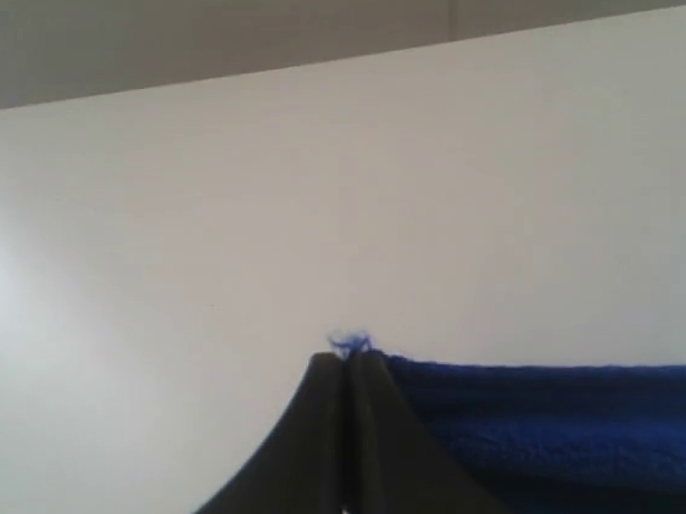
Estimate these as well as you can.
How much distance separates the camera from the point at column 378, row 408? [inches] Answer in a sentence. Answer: Looking through the camera, the point at column 378, row 408 is about 3.7 in away.
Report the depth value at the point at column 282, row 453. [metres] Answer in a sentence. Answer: The distance from the camera to the point at column 282, row 453 is 0.081 m.
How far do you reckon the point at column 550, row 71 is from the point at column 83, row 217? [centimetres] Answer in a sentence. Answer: A string stretched from the point at column 550, row 71 to the point at column 83, row 217 would measure 26.0 cm.
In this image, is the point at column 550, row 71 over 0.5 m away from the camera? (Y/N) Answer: N
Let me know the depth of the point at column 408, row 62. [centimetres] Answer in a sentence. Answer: Measured from the camera, the point at column 408, row 62 is 35.1 cm away.
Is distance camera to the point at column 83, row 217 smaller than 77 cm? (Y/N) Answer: Y
